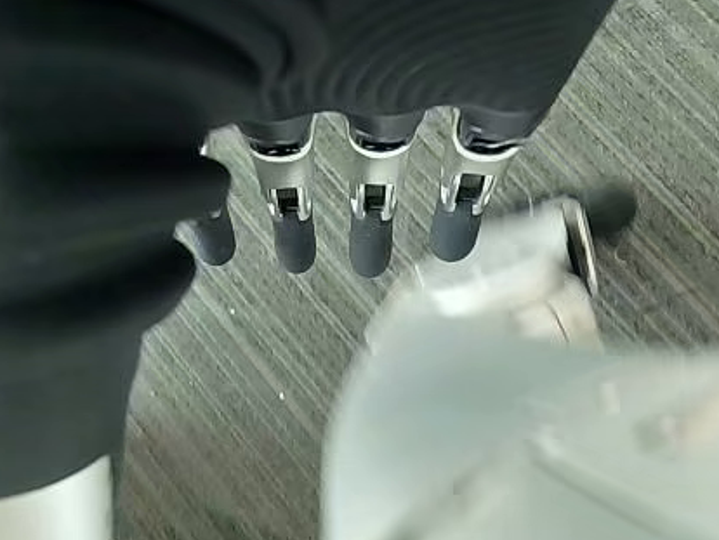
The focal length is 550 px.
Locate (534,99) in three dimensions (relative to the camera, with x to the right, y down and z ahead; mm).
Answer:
(31, -30, 107)

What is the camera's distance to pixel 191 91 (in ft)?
0.192

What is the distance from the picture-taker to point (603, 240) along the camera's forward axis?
61.3cm

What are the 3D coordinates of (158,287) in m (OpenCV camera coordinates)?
(-0.024, 0.002, 0.064)

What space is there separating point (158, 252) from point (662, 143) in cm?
64.6

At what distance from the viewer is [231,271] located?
2.259 ft

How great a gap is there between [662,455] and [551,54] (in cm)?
12.2

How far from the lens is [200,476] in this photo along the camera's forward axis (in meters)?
0.689

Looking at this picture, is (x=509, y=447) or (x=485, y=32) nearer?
(x=485, y=32)

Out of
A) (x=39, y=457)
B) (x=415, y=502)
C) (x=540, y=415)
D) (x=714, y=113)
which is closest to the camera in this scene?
(x=39, y=457)

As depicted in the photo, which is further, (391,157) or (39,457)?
(391,157)

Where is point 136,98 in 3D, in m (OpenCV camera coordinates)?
(-0.021, -0.016, 0.053)

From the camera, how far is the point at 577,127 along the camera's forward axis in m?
0.622

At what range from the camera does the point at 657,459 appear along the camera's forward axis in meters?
0.156

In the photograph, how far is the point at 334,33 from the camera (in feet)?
0.231

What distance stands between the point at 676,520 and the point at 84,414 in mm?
143

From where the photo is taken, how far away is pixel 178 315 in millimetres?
701

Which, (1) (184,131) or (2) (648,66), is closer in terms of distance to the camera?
(1) (184,131)

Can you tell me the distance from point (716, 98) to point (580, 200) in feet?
0.502

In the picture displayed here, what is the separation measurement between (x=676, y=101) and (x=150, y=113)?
0.663m

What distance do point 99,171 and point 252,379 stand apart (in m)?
0.654

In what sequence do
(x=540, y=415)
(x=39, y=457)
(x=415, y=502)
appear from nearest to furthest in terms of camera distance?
(x=39, y=457)
(x=415, y=502)
(x=540, y=415)

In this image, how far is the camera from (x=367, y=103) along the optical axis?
0.297 feet
